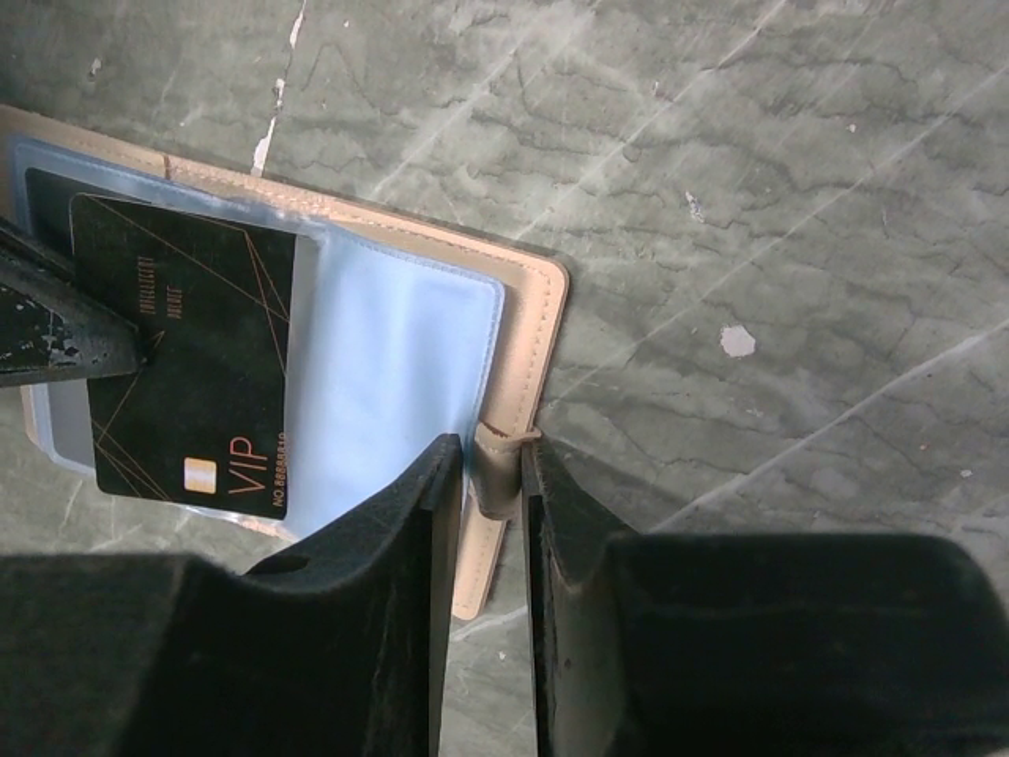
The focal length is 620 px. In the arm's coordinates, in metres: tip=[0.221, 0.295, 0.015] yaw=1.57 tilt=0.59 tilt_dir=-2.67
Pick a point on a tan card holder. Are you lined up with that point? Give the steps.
Tan card holder: pixel (533, 279)
Spot straight below the gripper: (503, 444)
Error right in the image ≈ 0.005 m
Error up in the image ≈ 0.040 m
Image right, in the arm's axes = (cos(yaw), sin(yaw)) = (cos(1.57), sin(1.57)) = (0.001, 1.000)
Image up, in the arm's axes = (-sin(yaw), cos(yaw)) = (-1.000, 0.001)
Move = error right × image right + error up × image up = 0.005 × (0.001, 1.000) + 0.040 × (-1.000, 0.001) = (-0.040, 0.005) m
Goal = tip + move = (0.221, 0.295) + (-0.040, 0.005) = (0.181, 0.300) m
Distance to move = √((-0.040)² + 0.005²) = 0.040 m
Lined up (within 0.02 m)? 0.040 ≥ 0.02, so no
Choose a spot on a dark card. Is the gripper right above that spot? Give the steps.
Dark card: pixel (186, 429)
Spot straight below the gripper: (503, 444)
Error right in the image ≈ -0.087 m
Error up in the image ≈ -0.004 m
Image right, in the arm's axes = (cos(yaw), sin(yaw)) = (cos(1.57), sin(1.57)) = (0.001, 1.000)
Image up, in the arm's axes = (-sin(yaw), cos(yaw)) = (-1.000, 0.001)
Move = error right × image right + error up × image up = -0.087 × (0.001, 1.000) + (-0.004) × (-1.000, 0.001) = (0.004, -0.087) m
Goal = tip + move = (0.221, 0.295) + (0.004, -0.087) = (0.225, 0.208) m
Distance to move = √(0.004² + (-0.087)²) = 0.087 m
Lined up (within 0.02 m)? 0.087 ≥ 0.02, so no
